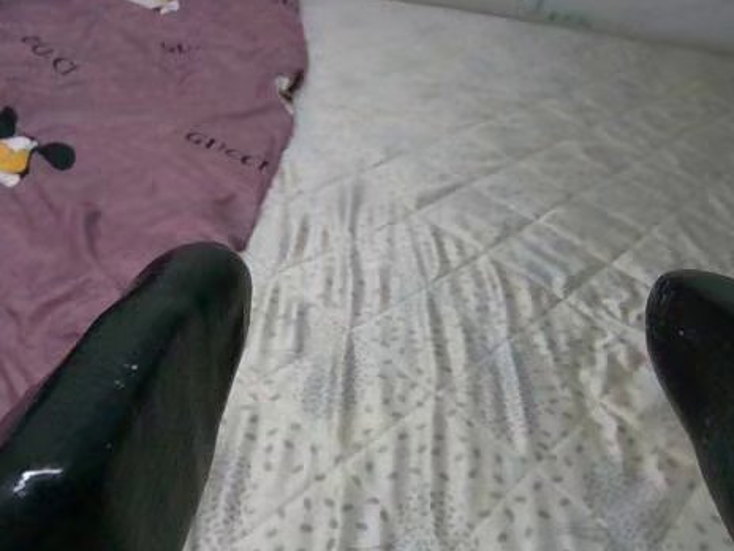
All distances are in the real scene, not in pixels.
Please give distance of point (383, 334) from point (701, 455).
About 0.465 m
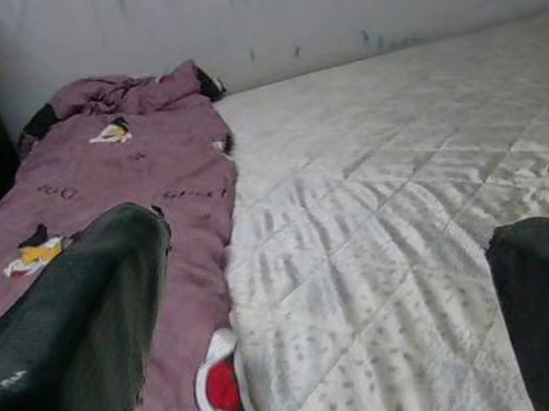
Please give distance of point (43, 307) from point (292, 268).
About 0.489 m
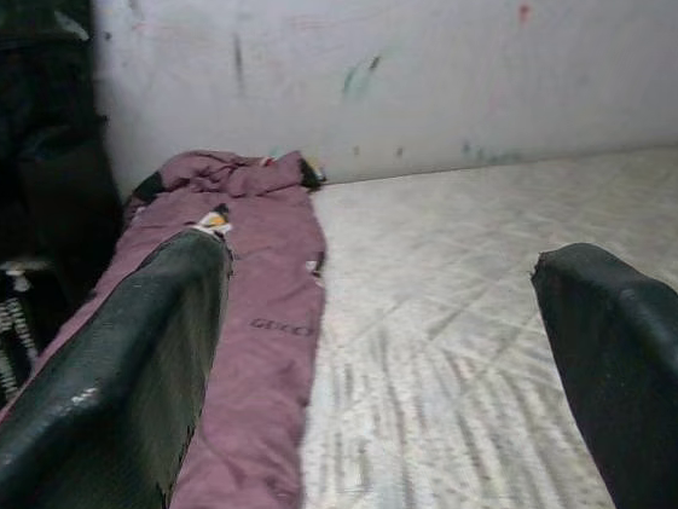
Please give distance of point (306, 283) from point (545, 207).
About 0.565 m
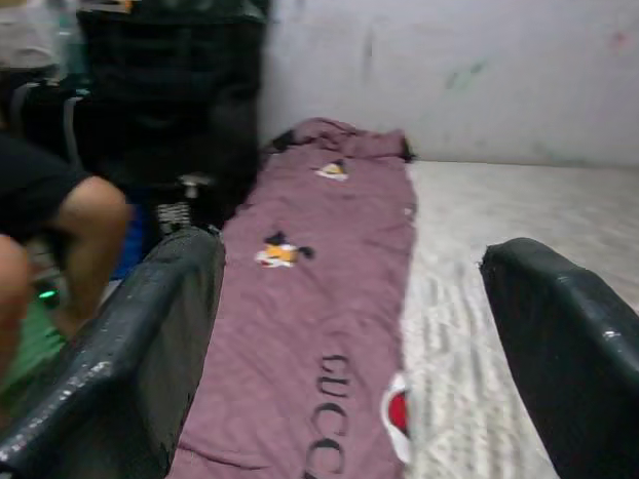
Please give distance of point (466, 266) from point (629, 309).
About 0.807 m
